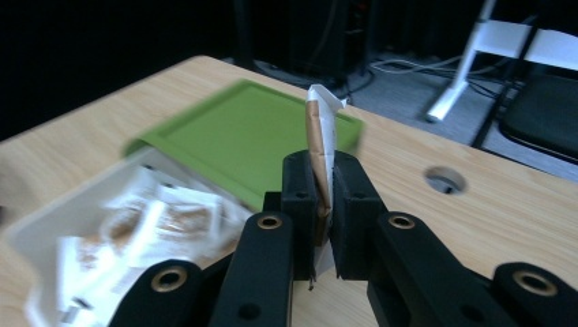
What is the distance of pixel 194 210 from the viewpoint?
0.235m

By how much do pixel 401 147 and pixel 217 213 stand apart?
0.282 m

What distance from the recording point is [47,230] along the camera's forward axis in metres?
0.204

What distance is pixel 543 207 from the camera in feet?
1.084

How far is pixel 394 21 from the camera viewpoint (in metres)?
1.875

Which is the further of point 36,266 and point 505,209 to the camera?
point 505,209

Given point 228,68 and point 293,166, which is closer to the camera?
point 293,166

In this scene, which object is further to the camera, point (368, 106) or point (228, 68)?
point (368, 106)

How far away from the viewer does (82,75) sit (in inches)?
35.82

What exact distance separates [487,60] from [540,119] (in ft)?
3.881

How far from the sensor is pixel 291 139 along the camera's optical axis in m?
0.233

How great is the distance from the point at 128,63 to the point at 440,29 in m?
1.702

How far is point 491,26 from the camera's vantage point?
4.551 feet

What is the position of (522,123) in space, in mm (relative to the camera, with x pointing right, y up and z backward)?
(561, 96, -704)

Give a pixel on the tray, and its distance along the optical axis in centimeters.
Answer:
[42, 225], 20.1 centimeters

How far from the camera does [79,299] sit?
0.189 meters

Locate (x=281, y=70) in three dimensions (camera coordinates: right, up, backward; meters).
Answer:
(-0.039, 0.525, -1.670)

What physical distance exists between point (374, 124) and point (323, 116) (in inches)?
14.65
